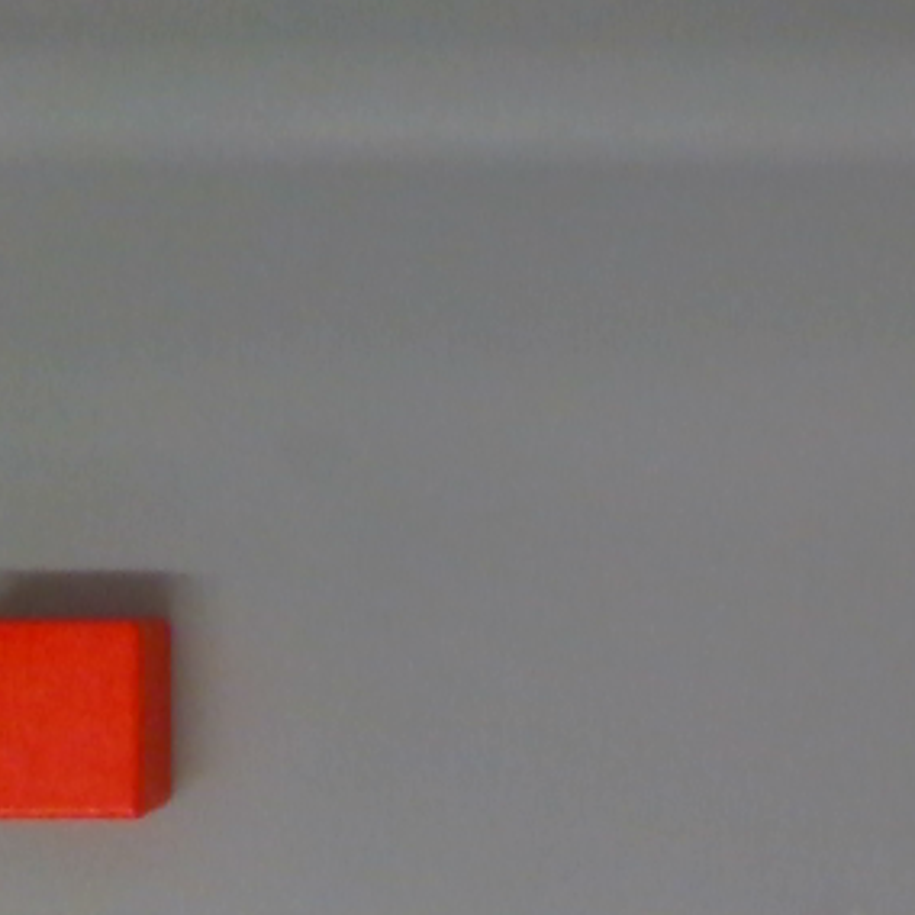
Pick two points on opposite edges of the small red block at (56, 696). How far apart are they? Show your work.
Actual span ≈ 4.4 cm
Endpoints: (56, 620), (56, 819)
Span in the image = 819 - 620 = 199 px
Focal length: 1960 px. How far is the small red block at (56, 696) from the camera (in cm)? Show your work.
Depth = focal length × actual span / span in the image = 1960 × 4.4 / 199 = 43.3 cm
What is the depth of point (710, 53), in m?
0.450
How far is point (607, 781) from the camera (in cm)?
45.6
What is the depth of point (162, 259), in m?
0.460
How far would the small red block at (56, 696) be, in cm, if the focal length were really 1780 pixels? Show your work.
Depth = focal length × actual span / span in the image = 1780 × 4.4 / 199 = 39.4 cm
